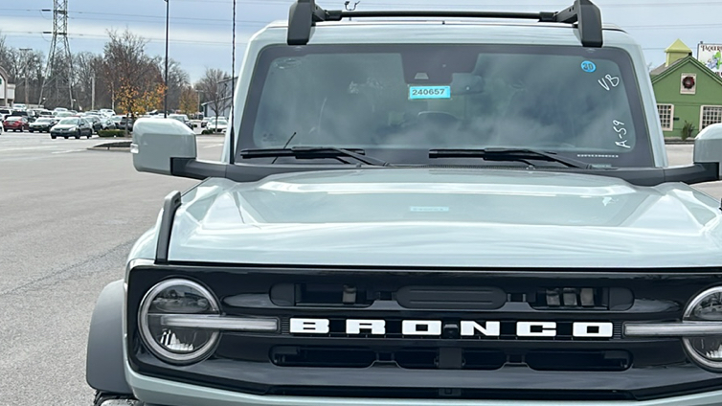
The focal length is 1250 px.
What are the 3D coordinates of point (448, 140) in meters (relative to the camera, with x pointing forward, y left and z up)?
(4.65, -0.33, 0.23)

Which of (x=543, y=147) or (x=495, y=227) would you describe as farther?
(x=543, y=147)

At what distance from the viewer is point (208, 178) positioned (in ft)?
14.5

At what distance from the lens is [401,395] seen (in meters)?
3.14

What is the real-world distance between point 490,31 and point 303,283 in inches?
85.4

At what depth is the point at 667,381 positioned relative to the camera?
10.3 ft

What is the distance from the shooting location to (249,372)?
3.17m

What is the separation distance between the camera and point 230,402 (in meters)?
3.15

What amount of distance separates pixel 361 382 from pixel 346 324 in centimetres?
15

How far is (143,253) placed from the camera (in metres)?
3.38

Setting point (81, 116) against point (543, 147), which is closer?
point (543, 147)

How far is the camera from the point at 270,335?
10.4 ft

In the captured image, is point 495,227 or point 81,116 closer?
point 495,227

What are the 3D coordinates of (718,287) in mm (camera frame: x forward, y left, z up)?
(3219, -931, -220)

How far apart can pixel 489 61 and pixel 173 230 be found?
1864mm

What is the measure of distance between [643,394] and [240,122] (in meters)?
2.18

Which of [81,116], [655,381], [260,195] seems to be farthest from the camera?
[81,116]

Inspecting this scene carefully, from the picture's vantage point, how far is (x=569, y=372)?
125 inches

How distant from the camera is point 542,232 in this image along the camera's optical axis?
3.32 metres

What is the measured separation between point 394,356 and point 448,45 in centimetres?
199

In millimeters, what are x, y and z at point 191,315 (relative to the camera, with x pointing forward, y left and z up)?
(3242, 440, -292)

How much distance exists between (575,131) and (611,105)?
0.19 meters

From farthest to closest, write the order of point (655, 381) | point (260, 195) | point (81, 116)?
point (81, 116)
point (260, 195)
point (655, 381)
